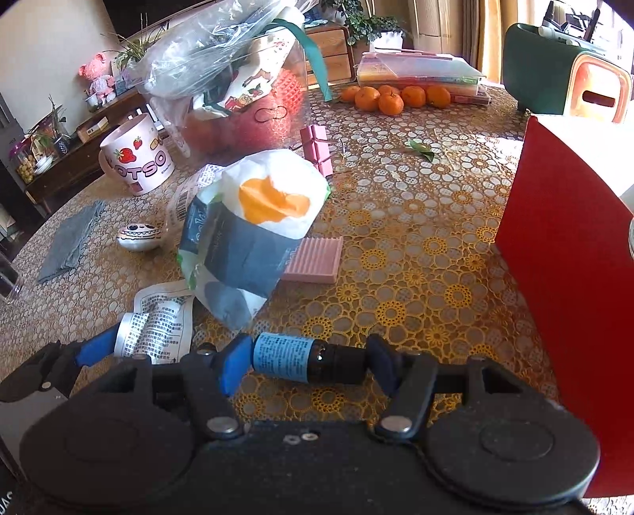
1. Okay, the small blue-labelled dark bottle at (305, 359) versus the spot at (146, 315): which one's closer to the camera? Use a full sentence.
Between the small blue-labelled dark bottle at (305, 359) and the spot at (146, 315), the one that comes first in depth is the small blue-labelled dark bottle at (305, 359).
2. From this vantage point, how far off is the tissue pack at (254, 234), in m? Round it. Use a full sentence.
Looking through the camera, the tissue pack at (254, 234) is about 0.16m away.
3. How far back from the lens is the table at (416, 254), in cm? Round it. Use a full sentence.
From where the picture was taken, the table at (416, 254) is about 21cm away.
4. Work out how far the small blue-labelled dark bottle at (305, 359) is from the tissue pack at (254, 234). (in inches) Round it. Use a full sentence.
The 3D distance between the small blue-labelled dark bottle at (305, 359) and the tissue pack at (254, 234) comes to 3in.
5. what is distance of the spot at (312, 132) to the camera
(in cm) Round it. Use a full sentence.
The spot at (312, 132) appears at a camera distance of 25cm.
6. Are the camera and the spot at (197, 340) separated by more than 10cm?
yep
